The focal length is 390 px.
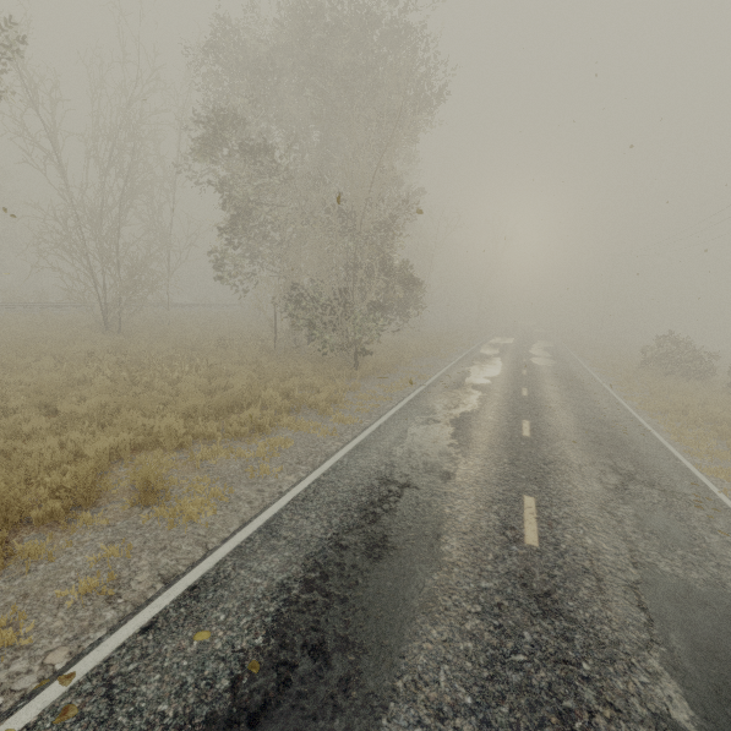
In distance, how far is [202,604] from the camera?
4.06 meters

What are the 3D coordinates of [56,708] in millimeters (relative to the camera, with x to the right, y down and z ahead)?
(-2370, 2629, 2985)

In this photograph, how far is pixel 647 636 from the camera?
415cm

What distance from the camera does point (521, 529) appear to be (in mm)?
5840

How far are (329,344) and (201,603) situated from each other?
11984 mm

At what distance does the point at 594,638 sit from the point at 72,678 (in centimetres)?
479

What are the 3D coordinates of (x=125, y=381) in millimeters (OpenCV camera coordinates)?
(-7181, 472, 11557)

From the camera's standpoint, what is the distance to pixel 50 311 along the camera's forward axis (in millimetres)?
24996

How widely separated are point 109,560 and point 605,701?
539 centimetres

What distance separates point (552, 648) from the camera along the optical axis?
3.86 m

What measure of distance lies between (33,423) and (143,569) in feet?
17.5

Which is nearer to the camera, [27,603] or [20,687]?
[20,687]

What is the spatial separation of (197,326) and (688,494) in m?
25.2

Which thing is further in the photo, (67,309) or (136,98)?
(67,309)

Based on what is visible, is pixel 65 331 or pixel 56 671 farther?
pixel 65 331

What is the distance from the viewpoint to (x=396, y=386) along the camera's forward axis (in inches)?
594

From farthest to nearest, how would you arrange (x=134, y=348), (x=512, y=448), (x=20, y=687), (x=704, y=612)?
(x=134, y=348), (x=512, y=448), (x=704, y=612), (x=20, y=687)

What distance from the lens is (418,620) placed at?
4.04 m

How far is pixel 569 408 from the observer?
1347 cm

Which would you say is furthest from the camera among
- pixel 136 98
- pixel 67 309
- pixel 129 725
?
pixel 67 309

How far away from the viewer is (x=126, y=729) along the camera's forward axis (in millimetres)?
2868

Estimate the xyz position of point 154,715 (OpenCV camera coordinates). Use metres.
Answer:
(-1.60, 2.66, 2.97)
